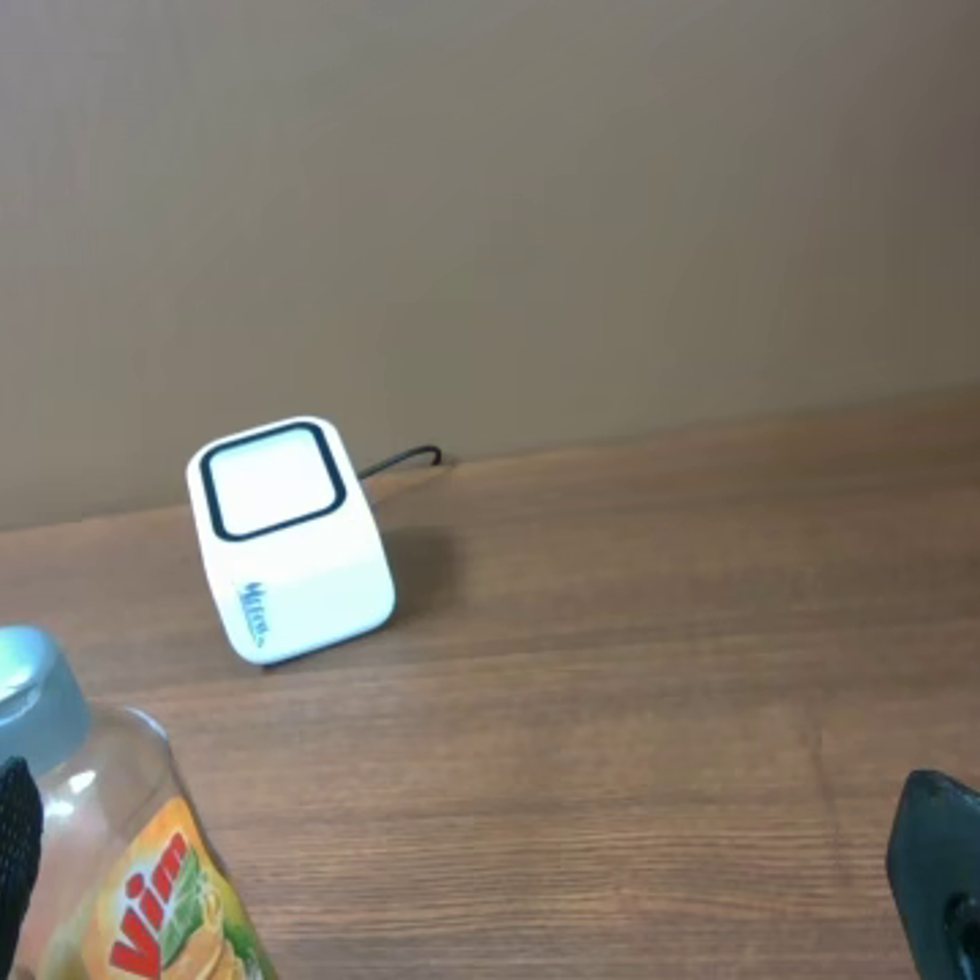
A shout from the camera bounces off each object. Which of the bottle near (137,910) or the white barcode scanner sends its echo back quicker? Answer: the bottle
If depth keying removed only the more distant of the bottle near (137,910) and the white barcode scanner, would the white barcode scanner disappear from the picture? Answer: yes
